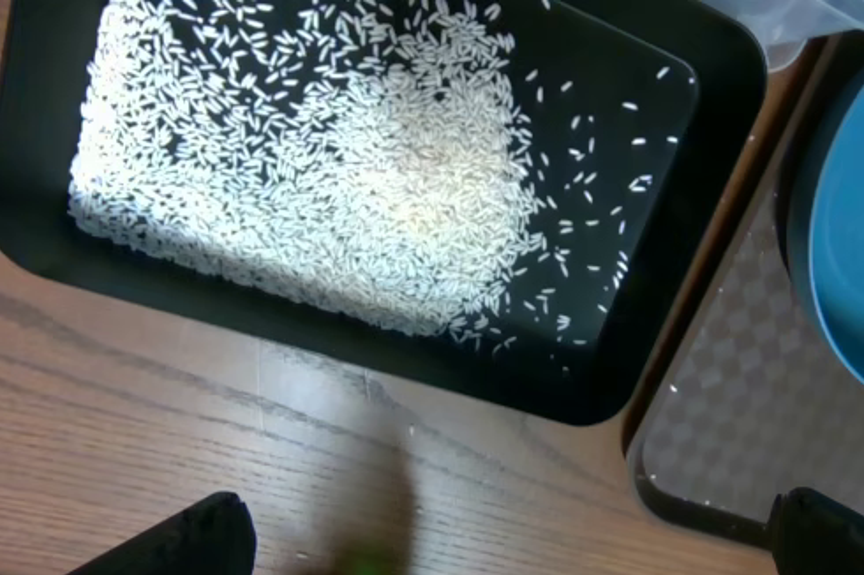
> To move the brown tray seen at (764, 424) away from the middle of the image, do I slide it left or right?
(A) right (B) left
A
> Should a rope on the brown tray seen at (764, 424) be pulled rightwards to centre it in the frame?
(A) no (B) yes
A
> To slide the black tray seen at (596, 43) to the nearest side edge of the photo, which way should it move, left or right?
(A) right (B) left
A
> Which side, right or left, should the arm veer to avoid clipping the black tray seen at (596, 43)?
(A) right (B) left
B
